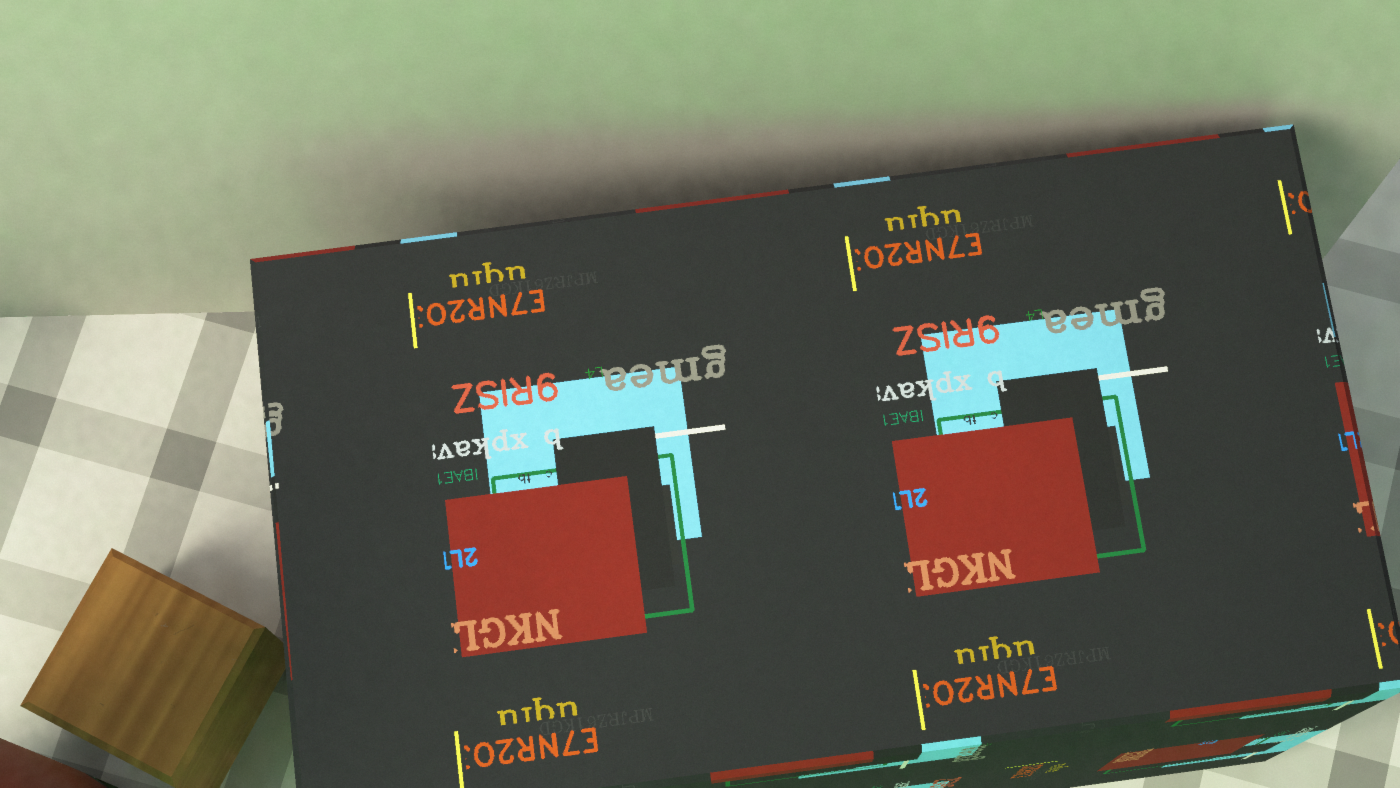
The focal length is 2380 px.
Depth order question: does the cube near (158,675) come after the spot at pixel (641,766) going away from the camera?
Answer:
Yes
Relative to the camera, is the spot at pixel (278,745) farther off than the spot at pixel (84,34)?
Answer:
Yes
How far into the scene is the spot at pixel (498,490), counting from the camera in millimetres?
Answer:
About 277 millimeters
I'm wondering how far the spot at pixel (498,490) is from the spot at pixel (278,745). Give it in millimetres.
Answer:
About 90 millimeters
